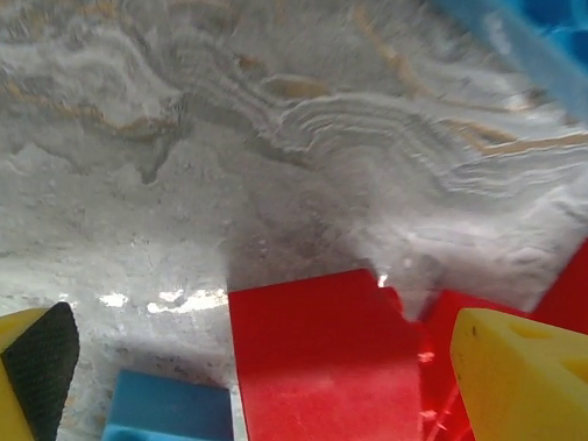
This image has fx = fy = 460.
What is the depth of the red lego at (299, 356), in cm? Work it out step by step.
True size ≈ 3.7 cm
Edges: (236, 357), (415, 355)
Apparent size = √((415 - 236)² + (357 - 355)²) = 179 px
Distance from the camera = focal length · true size / apparent size = 460 · 3.7 / 179 = 9.5 cm
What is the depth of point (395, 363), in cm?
9.3
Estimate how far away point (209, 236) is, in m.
0.117
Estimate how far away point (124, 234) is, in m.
0.114
